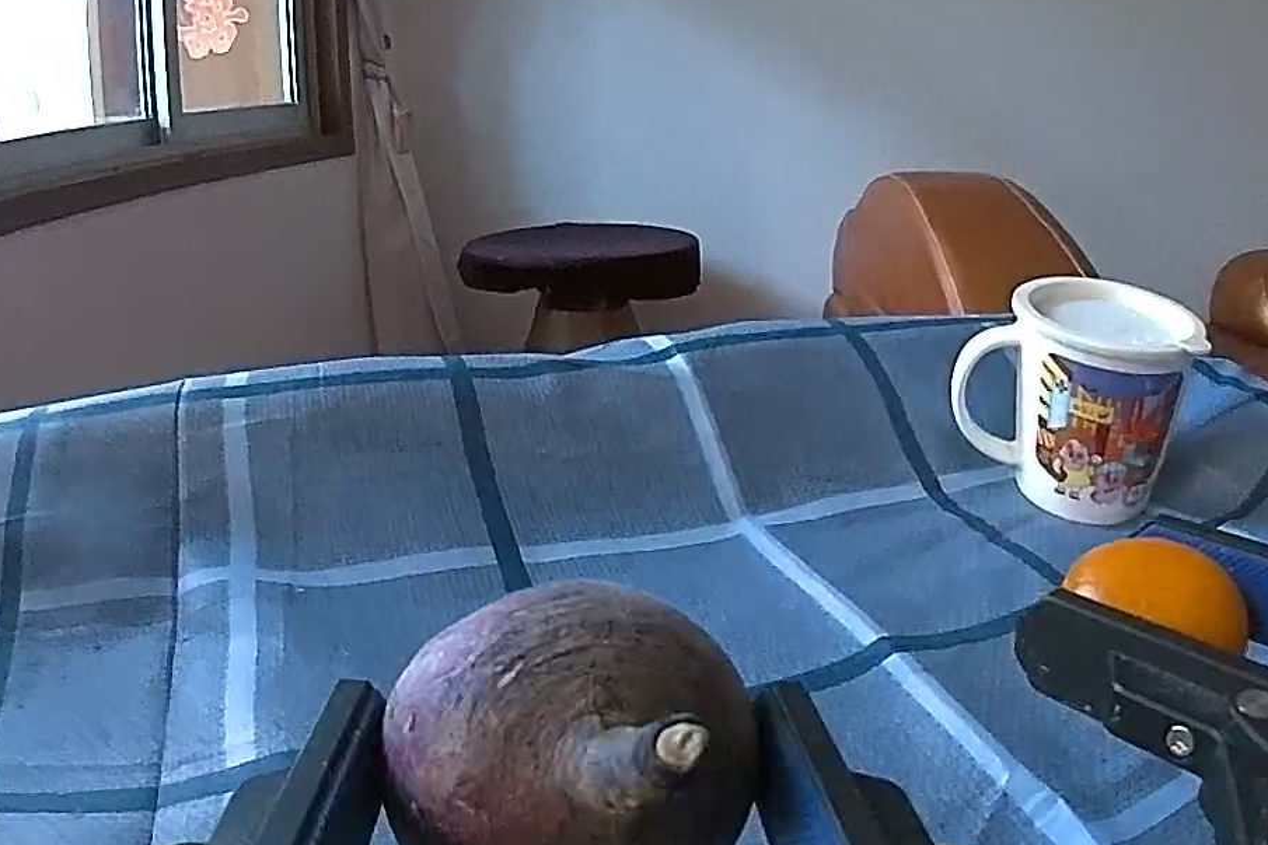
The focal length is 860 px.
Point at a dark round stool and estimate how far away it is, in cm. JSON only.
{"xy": [579, 262], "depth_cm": 201.3}
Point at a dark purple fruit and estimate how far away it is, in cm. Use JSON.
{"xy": [572, 760], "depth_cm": 9.2}
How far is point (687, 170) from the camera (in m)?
2.387
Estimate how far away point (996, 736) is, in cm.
22.9
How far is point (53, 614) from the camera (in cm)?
29.2
